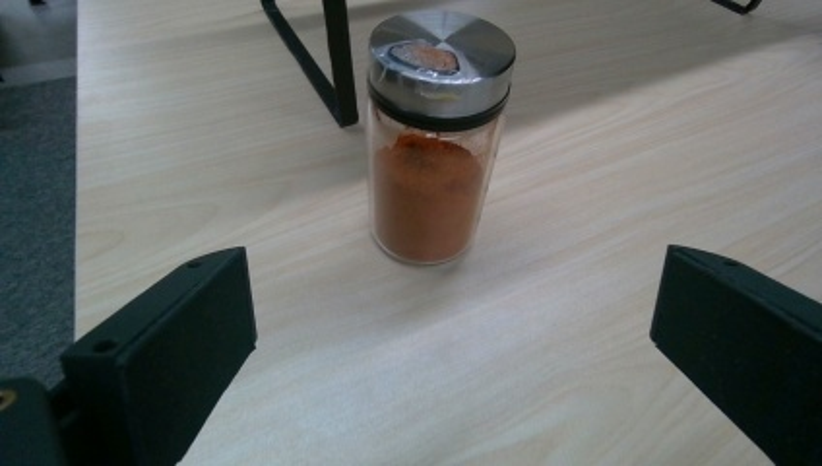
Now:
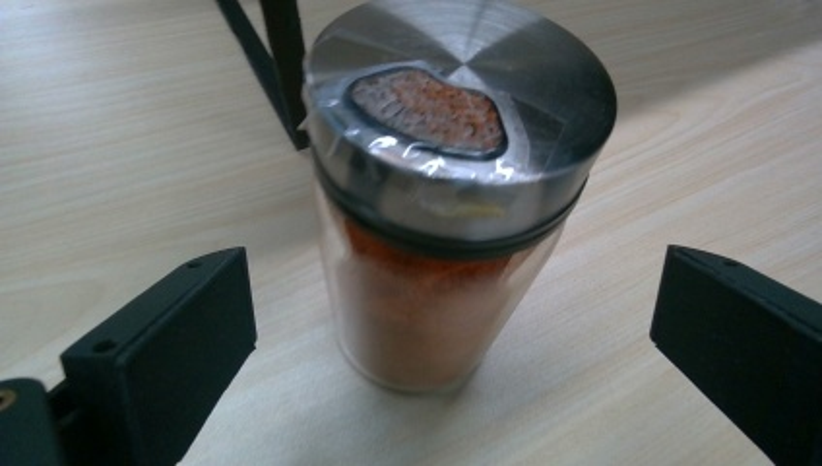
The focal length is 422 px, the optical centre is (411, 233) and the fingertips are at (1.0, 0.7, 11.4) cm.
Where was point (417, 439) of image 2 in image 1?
[423, 293]
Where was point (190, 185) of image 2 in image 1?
[268, 149]
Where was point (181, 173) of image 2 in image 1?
[261, 142]
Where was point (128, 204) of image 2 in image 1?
[228, 160]
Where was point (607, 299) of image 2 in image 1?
[561, 219]
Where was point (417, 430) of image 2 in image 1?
[423, 288]
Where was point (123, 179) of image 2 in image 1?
[222, 145]
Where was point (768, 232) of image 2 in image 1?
[683, 181]
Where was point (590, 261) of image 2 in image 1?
[550, 195]
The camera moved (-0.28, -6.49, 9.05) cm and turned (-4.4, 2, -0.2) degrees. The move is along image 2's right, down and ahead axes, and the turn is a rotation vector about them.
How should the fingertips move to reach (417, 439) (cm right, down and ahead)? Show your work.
In image 1: (423, 293)
Lens distortion: small
Without the rotation = (423, 293) rotated by (4.4, -2, 0.2) degrees = (408, 260)
Disparity in y = 260 - 439 = -179 px
Pixels from centre = 260 - 233 = 27 px
Depth = (focal length * move down - pixels from centre * move ahead) / disparity = (422 * (-6.49) - 27 * 9.05) / (-179) = (-2738.78 - 244.35) / (-179) = -2983.13 / (-179) = 16.7 cm
Right of the camera = (x - centre x) * depth / focal length = (417 - 411) * 16.7 / 422 = 0.2 cm
Down from the camera = (y - centre y) * depth / focal length = (439 - 233) * 16.7 / 422 = 8.2 cm
From the fingertips = (right, down, depth) - fingertips = (0.2, 8.2, 16.7) - (1.0, 0.7, 11.4) = (-0.8, 7.5, 5.3) cm
Would closing now pinch that exact spot? no
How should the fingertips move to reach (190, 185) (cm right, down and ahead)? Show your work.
In image 1: (268, 149)
Lens distortion: small
Without the rotation = (268, 149) rotated by (4.4, -2, 0.2) degrees = (249, 113)
Disparity in y = 113 - 185 = -72 px
Pixels from centre = 113 - 233 = -120 px
Depth = (focal length * move down - pixels from centre * move ahead) / disparity = (422 * (-6.49) - (-120) * 9.05) / (-72) = (-2738.78 - (-1086)) / (-72) = -1652.78 / (-72) = 23.0 cm
Right of the camera = (x - centre x) * depth / focal length = (190 - 411) * 23.0 / 422 = -12.0 cm
Down from the camera = (y - centre y) * depth / focal length = (185 - 233) * 23.0 / 422 = -2.6 cm
From the fingertips = (right, down, depth) - fingertips = (-12.0, -2.6, 23.0) - (1.0, 0.7, 11.4) = (-13.0, -3.3, 11.6) cm
Would closing now pinch that exact spot? no
